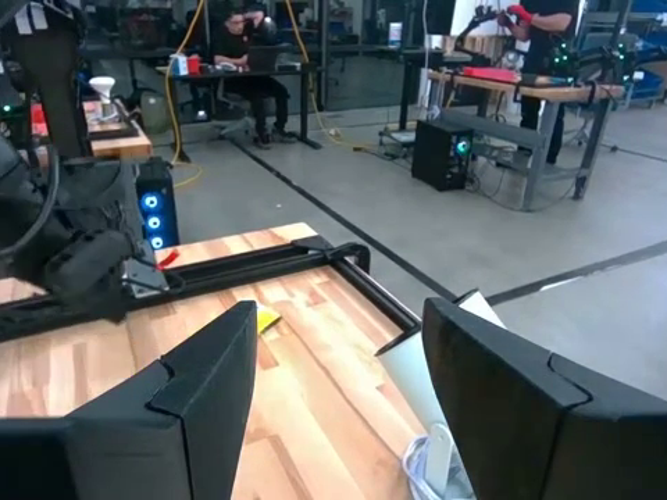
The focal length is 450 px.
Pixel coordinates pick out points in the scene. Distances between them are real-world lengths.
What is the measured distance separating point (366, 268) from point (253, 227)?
85.86 inches

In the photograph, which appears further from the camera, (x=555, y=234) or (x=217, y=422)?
(x=555, y=234)

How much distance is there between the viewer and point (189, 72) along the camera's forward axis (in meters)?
3.68

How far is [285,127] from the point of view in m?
5.00

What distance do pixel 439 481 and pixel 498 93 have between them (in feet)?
12.29

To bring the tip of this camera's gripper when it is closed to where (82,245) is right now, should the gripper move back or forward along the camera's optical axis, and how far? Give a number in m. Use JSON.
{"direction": "forward", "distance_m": 0.211}

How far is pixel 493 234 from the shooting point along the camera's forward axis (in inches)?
116.65

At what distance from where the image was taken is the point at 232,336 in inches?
3.26

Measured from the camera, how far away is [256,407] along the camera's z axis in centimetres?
50.8

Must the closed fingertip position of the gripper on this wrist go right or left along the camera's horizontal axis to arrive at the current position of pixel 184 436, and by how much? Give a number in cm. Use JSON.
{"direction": "left", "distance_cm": 2.3}

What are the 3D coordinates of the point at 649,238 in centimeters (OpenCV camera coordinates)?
(199.7, -7.5, 296.6)

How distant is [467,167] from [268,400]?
3351mm

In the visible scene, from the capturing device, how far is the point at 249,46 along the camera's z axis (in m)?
3.86

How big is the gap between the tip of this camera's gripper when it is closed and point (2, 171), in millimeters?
327

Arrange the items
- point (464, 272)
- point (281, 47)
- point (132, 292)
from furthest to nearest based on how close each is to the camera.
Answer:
point (281, 47), point (464, 272), point (132, 292)

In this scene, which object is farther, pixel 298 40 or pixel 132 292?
pixel 298 40

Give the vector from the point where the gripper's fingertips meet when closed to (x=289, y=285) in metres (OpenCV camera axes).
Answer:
(-0.077, 0.040, 0.633)

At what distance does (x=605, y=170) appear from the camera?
418.0 centimetres

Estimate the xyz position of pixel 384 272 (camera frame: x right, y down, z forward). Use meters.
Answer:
(0.272, 0.124, 2.497)

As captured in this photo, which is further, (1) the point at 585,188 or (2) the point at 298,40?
(2) the point at 298,40

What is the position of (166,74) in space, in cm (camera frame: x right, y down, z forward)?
(-145.0, -152.1, 380.9)

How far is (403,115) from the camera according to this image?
15.753 feet

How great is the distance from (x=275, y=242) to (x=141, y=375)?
2.657 ft

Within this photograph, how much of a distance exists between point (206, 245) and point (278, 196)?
2.60m

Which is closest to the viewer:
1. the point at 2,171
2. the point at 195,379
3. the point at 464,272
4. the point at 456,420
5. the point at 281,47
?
the point at 195,379

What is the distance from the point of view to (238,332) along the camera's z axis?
0.279 ft

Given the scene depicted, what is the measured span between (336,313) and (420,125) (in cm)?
326.0
